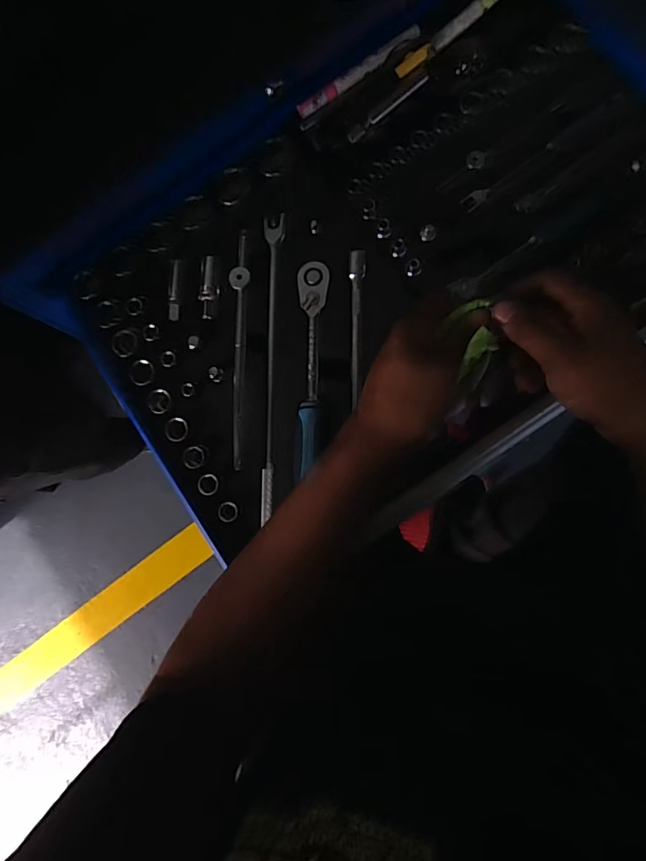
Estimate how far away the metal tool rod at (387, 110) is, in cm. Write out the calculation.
Opposite edges: (348, 140), (427, 71)
True size parallel to the image plane ≈ 10.4 cm
Size in pixels = sqrt((427 - 348)^2 + (140 - 71)^2) = 105 px
Focal length ≈ 480 px
Distance = focal length * true size / size in pixels = 480 * 10.4 / 105 = 47.5 cm
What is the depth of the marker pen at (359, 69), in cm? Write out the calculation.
Opposite edges: (298, 115), (420, 30)
True size parallel to the image plane ≈ 14.9 cm
Size in pixels = sqrt((420 - 298)^2 + (115 - 30)^2) = 149 px
Distance = focal length * true size / size in pixels = 480 * 14.9 / 149 = 48.0 cm
